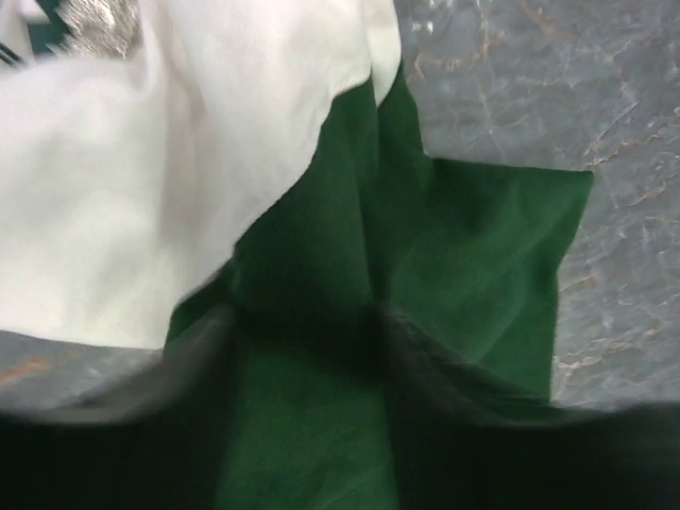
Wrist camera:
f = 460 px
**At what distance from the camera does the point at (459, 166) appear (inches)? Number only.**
7.5

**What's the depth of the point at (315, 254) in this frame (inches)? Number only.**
5.4

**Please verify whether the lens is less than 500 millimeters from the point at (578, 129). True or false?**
true

